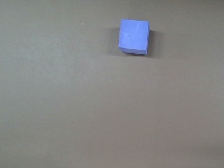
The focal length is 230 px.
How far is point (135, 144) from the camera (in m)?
0.572
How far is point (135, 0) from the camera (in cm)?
53.4
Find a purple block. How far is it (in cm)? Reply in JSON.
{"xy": [134, 36], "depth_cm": 48.7}
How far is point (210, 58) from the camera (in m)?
0.545
